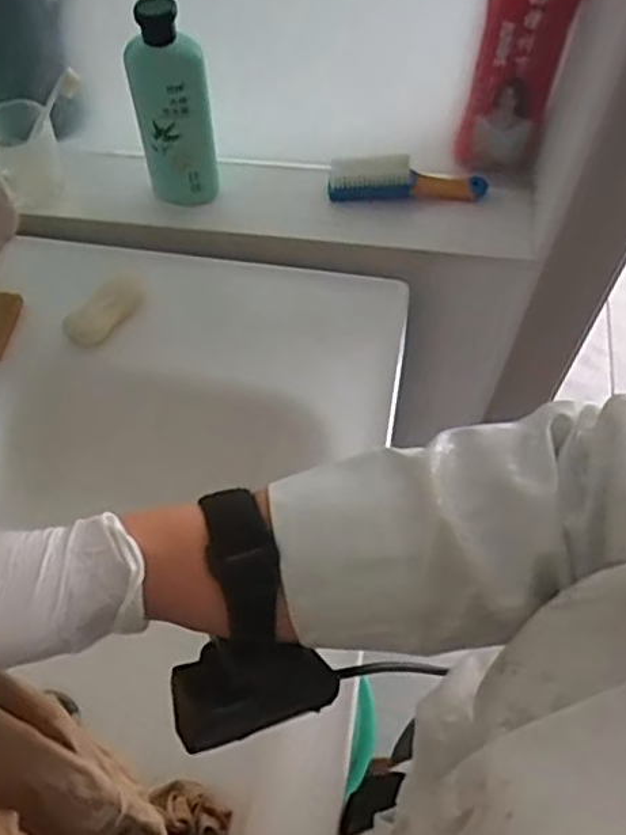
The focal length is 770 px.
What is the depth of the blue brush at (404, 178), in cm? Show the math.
Opposite edges: (328, 177), (485, 178)
Actual size parallel to the image plane ~ 16.1 cm
Size in the image = sqrt((485 - 328)**2 + (178 - 177)**2) = 157 px
Distance = focal length * actual size / size in the image = 770 * 16.1 / 157 = 79.0 cm
